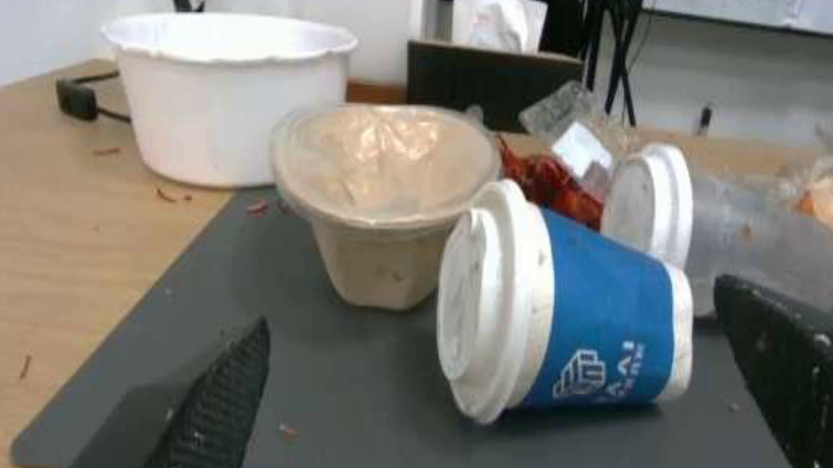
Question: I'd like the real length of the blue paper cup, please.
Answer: 5.1 inches

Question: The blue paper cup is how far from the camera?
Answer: 9.3 inches

